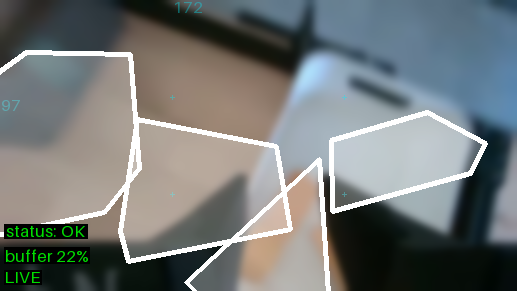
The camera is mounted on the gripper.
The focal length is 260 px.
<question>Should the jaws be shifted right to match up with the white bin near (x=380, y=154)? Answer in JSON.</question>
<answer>{"value": true}</answer>
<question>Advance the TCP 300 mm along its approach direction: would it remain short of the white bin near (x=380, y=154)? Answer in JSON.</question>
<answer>{"value": false}</answer>
